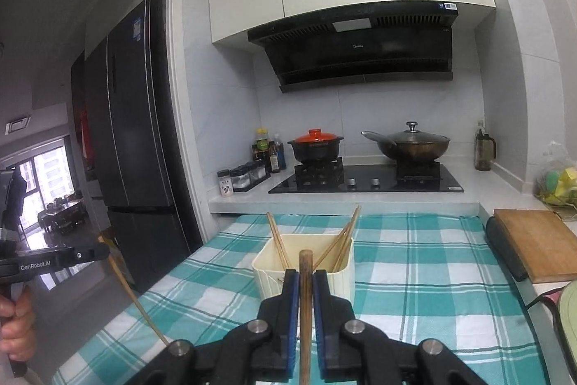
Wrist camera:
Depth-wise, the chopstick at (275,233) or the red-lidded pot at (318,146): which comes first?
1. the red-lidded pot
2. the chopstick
2
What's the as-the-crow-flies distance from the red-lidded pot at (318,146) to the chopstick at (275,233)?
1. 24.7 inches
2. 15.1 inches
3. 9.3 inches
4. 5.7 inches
1
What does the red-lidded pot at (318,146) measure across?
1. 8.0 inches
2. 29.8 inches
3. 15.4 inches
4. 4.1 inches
1
